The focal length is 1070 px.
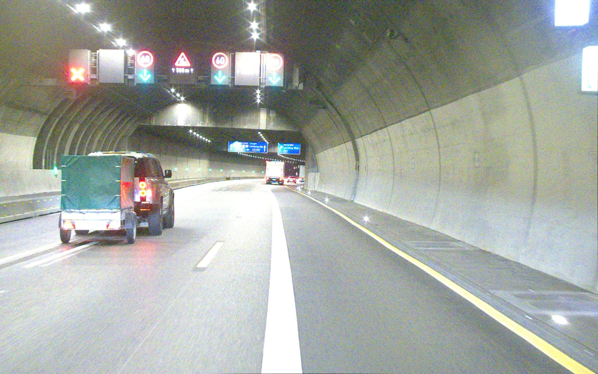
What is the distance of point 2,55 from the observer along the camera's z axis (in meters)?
40.6

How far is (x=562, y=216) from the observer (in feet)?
51.3

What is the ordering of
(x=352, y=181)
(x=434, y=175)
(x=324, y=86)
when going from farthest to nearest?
(x=352, y=181) > (x=324, y=86) > (x=434, y=175)

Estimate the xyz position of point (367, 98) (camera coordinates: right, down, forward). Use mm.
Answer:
(2716, -3259, 41227)

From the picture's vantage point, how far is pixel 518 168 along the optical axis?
18965mm

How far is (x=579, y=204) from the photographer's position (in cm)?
1486

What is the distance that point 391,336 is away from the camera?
31.6ft

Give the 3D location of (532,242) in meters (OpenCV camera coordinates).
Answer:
(3.77, 0.94, 17.11)

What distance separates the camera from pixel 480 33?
18.8m

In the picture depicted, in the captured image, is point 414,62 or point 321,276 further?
point 414,62

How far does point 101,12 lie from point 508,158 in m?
26.6

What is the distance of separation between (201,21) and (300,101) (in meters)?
24.7

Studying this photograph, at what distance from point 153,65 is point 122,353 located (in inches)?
1544

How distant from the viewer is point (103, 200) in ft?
64.5

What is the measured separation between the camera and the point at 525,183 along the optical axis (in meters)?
18.3

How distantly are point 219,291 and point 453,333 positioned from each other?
13.0ft

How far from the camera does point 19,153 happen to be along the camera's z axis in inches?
2053

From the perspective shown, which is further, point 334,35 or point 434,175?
point 334,35

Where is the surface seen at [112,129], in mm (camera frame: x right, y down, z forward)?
(-13745, -3954, 79588)

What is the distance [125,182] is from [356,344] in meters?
12.1

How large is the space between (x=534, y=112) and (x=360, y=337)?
8809 millimetres

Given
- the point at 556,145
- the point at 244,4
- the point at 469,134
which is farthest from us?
the point at 244,4

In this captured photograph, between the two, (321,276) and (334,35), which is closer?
(321,276)
